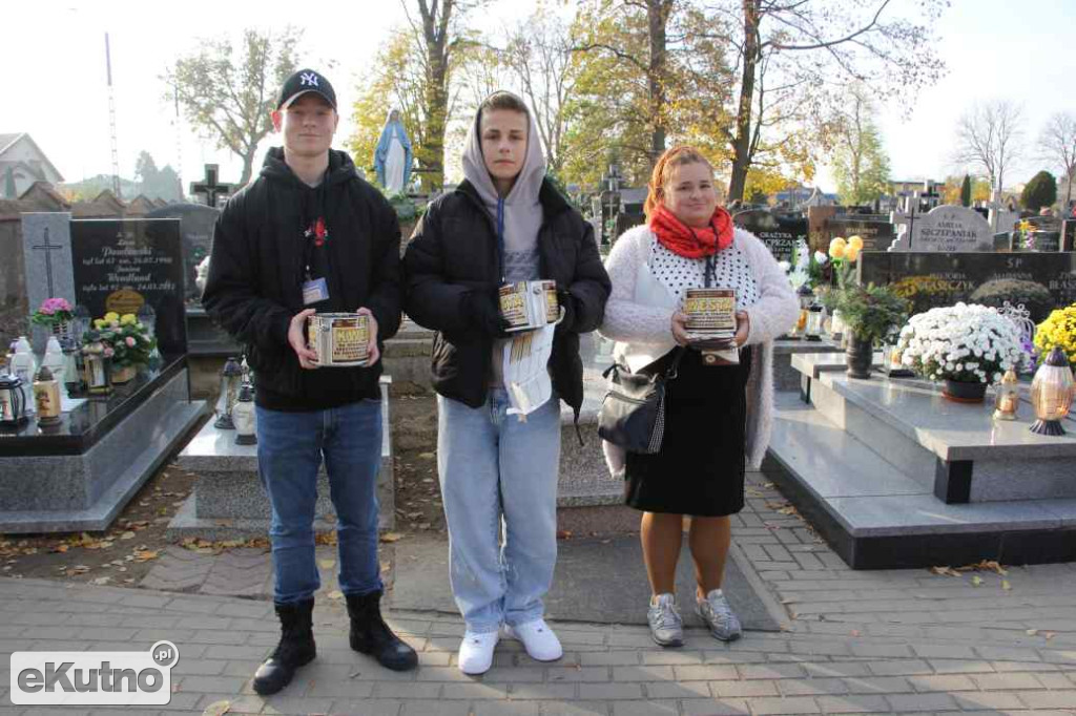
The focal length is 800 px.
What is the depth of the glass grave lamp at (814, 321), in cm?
786.3
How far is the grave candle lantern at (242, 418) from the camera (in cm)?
442.6
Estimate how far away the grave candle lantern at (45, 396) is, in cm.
448.0
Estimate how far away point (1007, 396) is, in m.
4.559
